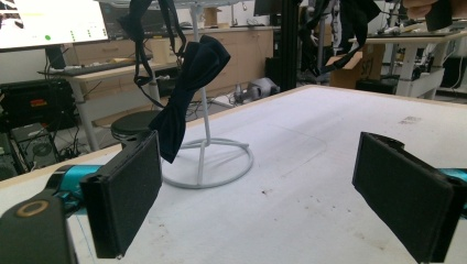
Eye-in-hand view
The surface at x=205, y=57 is 152 millimetres above the work surface.
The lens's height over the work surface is 173 millimetres.
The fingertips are 121 millimetres off the work surface.
